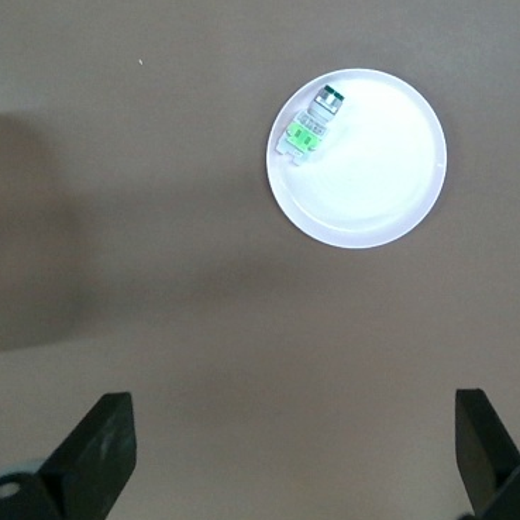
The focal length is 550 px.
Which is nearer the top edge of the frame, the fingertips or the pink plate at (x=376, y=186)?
the pink plate at (x=376, y=186)

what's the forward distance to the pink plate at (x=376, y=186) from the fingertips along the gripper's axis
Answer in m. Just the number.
0.420

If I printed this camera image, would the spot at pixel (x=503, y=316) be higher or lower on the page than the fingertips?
higher

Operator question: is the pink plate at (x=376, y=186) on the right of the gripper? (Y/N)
Y

